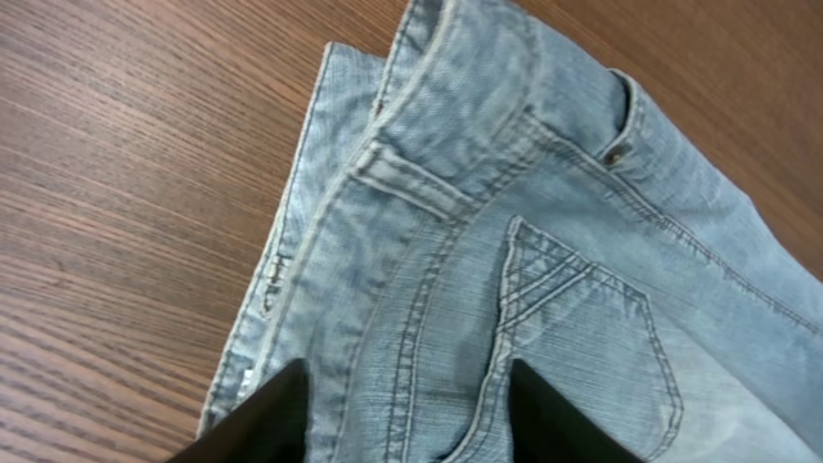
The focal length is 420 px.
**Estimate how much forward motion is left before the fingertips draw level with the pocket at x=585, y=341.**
Roughly 4.2 inches.

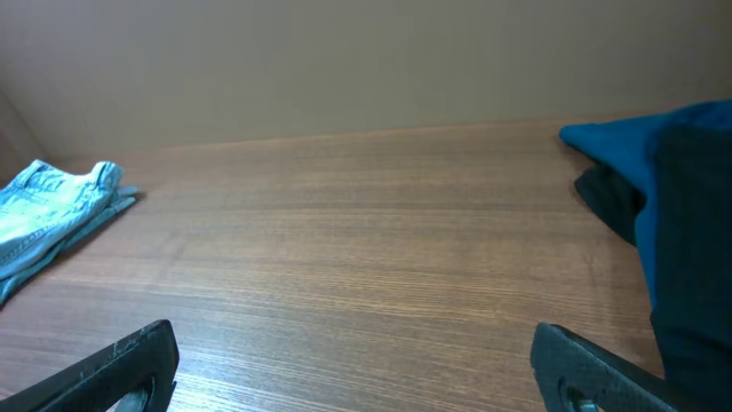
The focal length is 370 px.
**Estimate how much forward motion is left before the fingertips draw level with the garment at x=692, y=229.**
Roughly 7.1 inches.

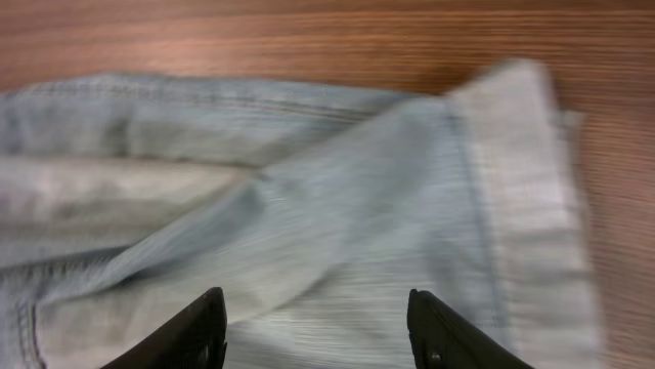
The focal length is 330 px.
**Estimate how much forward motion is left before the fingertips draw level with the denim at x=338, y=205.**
Roughly 4.0 inches.

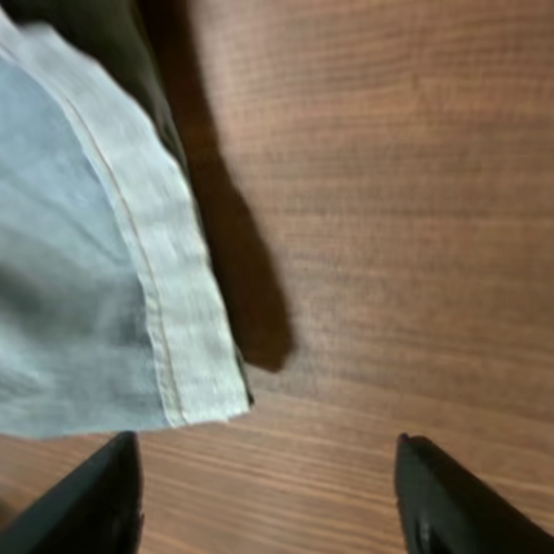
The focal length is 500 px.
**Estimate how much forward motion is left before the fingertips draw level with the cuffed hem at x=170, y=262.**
Roughly 3.5 inches.

